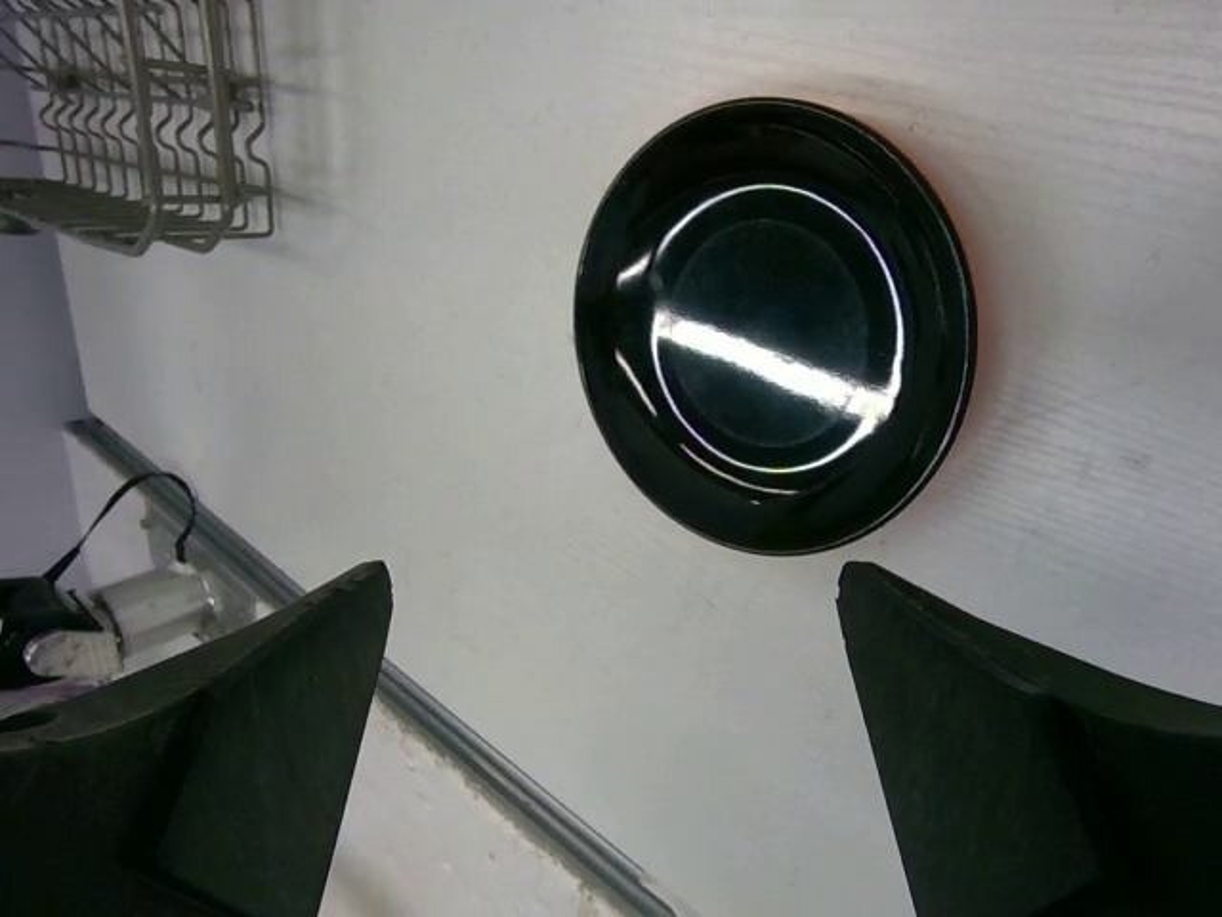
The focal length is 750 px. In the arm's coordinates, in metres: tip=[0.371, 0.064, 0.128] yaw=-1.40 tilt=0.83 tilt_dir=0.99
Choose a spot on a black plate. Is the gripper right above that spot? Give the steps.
Black plate: at (774, 327)
Going straight down, the gripper lands at: (852, 440)
Gap right in the image ~ -0.032 m
Gap up in the image ~ 0.033 m
Image right, in the arm's axes = (cos(yaw), sin(yaw)) = (cos(-1.40), sin(-1.40)) = (0.170, -0.985)
Image up, in the arm's axes = (-sin(yaw), cos(yaw)) = (0.985, 0.170)
Move = gap right * image right + gap up * image up = -0.032 * (0.170, -0.985) + 0.033 * (0.985, 0.170) = (0.027, 0.037) m
Target = tip + move = (0.371, 0.064) + (0.027, 0.037) = (0.398, 0.101) m
Distance to move = sqrt(0.027**2 + 0.037**2) = 0.046 m
Lined up (within 0.02 m)? 0.046 >= 0.02, so no
